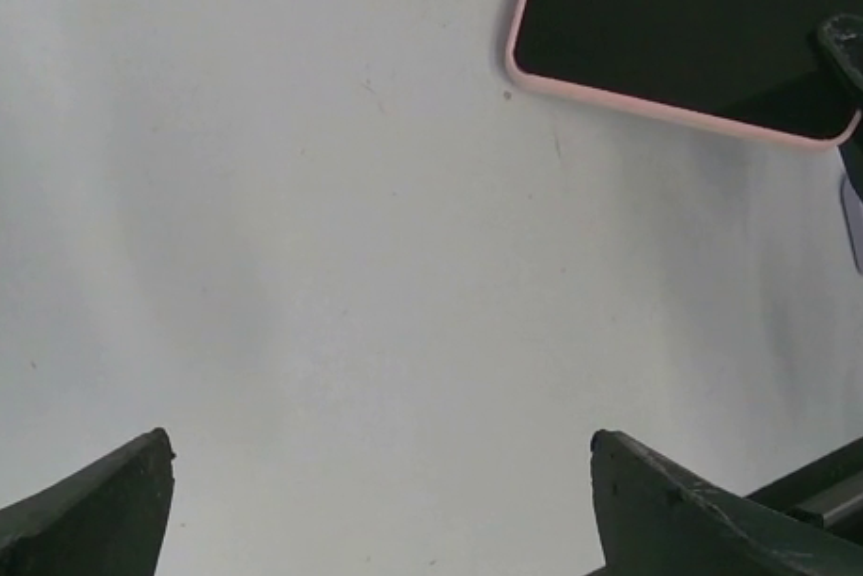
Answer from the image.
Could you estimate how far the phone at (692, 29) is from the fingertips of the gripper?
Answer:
About 26.6 cm.
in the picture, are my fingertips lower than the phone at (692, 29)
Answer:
Yes.
